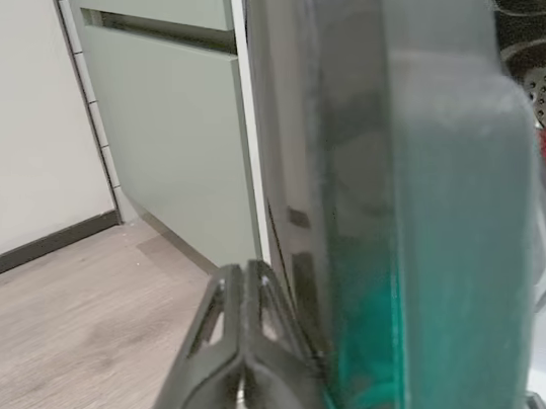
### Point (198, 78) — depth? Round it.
Approx. 24 in.

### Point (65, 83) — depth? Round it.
Approx. 42 in.

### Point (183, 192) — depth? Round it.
Approx. 32 in.

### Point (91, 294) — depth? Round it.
Approx. 39 in.

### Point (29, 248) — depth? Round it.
Approx. 45 in.

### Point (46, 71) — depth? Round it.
Approx. 41 in.

